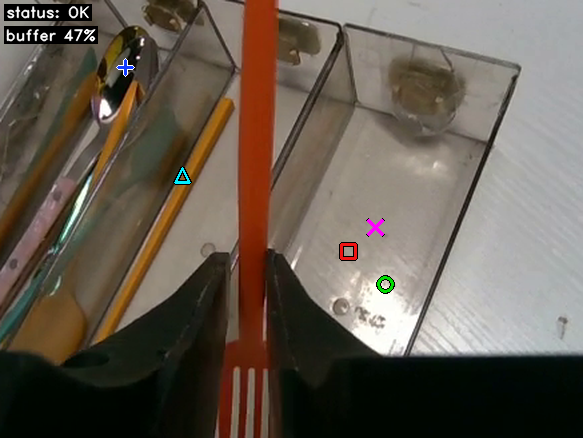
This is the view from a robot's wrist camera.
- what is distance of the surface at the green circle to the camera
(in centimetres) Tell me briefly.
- Looks like 26.0 centimetres.
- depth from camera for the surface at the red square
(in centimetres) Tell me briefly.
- That's 26.9 centimetres.
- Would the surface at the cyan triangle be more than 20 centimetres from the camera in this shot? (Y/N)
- Y.
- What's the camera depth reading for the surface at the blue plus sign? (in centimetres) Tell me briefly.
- It's 30.8 centimetres away.
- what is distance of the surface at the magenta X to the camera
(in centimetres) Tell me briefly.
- 27.1 centimetres from the camera.
